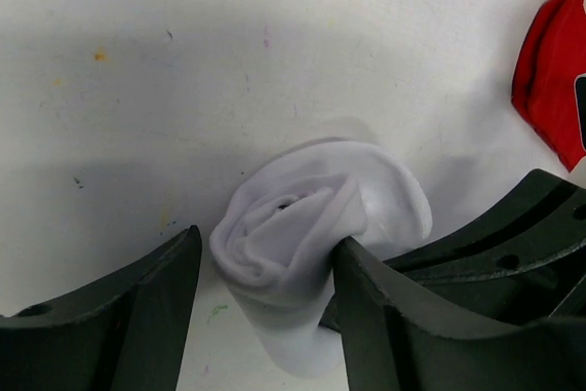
Prompt: With col = int(2 * x / width), which index would the red sock at (561,45) get, column 0 or column 1?
Response: Column 1.

Prompt: If the image is read out row by row starting from the top, is the red sock at (561,45) reached before the white sock at (324,193)?
Response: Yes.

Prompt: Knock the red sock at (561,45) into the white sock at (324,193): which way does the white sock at (324,193) go on camera, right or left?
Response: Left.

Prompt: Should the photographer's focus distance for the white sock at (324,193) be set nearer or farther compared with that for the red sock at (561,45)?
Response: Nearer.

Prompt: Tearing strips off a print of this image starting at its top, which of the white sock at (324,193) or the red sock at (561,45) is torn away first?
Response: The red sock.

